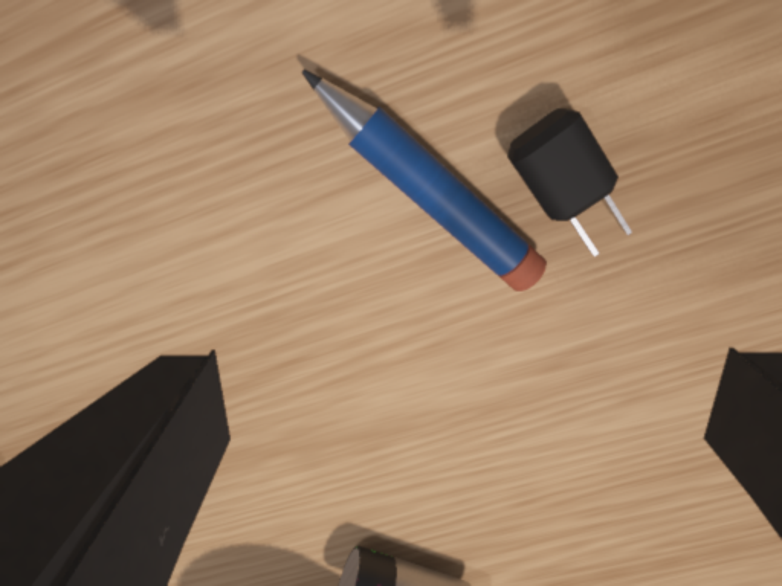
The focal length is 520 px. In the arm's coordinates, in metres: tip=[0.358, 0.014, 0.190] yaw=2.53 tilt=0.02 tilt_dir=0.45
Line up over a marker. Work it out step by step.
Marker: pixel (431, 186)
Going straight down, the gripper lands at: (433, 208)
Offset right in the image ~ -0.002 m
Offset up in the image ~ 0.007 m
Image right, in the arm's axes = (cos(yaw), sin(yaw)) = (cos(2.53), sin(2.53)) = (-0.819, 0.574)
Image up, in the arm's axes = (-sin(yaw), cos(yaw)) = (-0.574, -0.819)
Move = offset right * image right + offset up * image up = -0.002 * (-0.819, 0.574) + 0.007 * (-0.574, -0.819) = (-0.002, -0.007) m
Goal = tip + move = (0.358, 0.014) + (-0.002, -0.007) = (0.356, 0.007) m
Length of the move = sqrt((-0.002)**2 + (-0.007)**2) = 0.007 m
Lined up already (within 0.02 m)? 0.007 < 0.02, so yes
